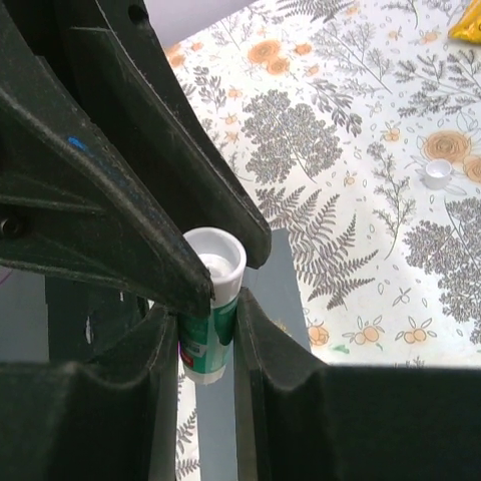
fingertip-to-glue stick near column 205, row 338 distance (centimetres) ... 3.0
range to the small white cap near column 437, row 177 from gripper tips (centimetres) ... 29.9
